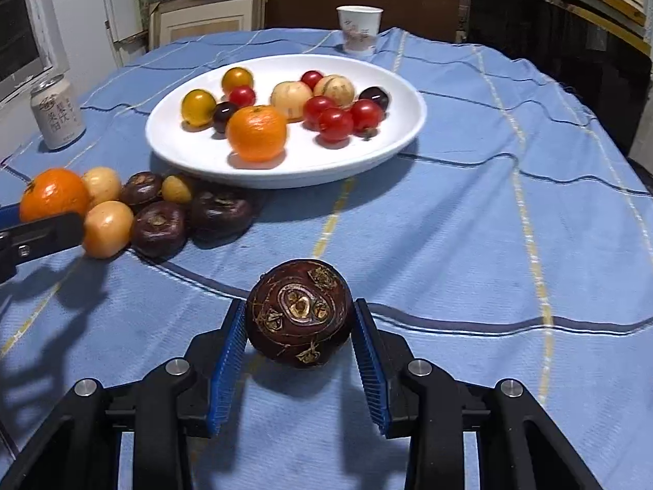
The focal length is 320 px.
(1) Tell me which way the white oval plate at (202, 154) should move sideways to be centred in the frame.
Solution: right
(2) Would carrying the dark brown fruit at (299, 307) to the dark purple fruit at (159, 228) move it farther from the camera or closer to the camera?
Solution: farther
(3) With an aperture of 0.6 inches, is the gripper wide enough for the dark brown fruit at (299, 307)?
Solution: no
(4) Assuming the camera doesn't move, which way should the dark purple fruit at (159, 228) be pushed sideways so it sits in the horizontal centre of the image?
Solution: right
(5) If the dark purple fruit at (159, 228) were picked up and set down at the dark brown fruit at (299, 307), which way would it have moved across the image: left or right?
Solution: right
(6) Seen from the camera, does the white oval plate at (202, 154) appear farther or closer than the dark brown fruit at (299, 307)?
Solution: farther
